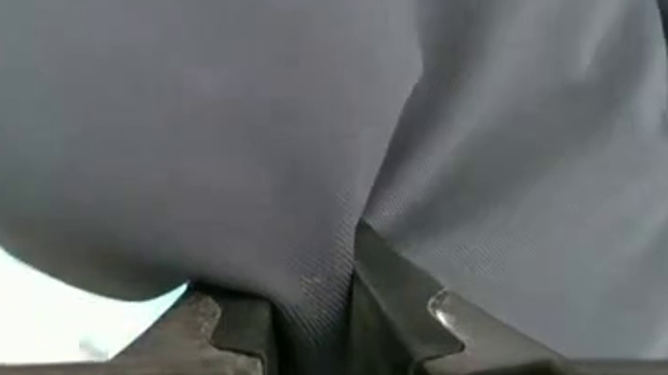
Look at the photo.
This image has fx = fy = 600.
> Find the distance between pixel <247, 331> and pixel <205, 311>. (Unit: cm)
0.7 centimetres
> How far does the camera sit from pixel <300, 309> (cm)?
8.1 centimetres
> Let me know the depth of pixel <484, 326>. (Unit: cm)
7.0 centimetres
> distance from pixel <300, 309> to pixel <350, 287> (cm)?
0.7 centimetres
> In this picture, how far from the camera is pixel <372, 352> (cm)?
7.4 centimetres
